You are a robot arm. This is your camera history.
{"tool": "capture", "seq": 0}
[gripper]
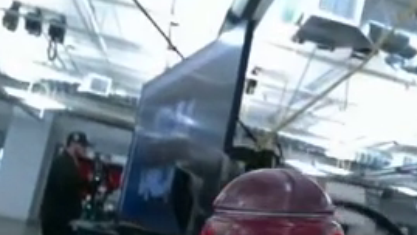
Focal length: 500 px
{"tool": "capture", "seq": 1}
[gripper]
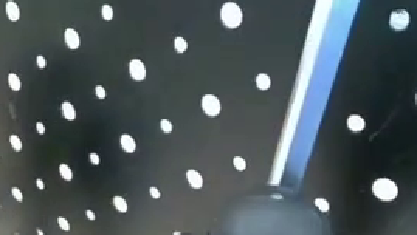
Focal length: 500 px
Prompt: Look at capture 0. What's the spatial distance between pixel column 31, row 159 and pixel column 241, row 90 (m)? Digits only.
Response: 4.14

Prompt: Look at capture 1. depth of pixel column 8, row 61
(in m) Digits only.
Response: 0.18

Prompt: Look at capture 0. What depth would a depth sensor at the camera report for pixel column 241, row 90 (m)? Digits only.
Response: 0.92

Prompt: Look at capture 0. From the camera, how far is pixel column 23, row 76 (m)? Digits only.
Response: 4.87

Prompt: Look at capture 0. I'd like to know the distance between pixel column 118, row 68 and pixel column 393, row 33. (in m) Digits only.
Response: 2.53

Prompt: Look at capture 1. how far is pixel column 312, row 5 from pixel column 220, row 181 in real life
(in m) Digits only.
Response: 0.06

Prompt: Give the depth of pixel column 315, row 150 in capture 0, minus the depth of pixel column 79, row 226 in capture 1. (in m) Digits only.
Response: 4.68

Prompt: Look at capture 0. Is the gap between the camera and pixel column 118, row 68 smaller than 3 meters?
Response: nope

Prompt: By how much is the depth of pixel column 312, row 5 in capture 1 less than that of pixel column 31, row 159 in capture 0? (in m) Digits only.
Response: 4.56

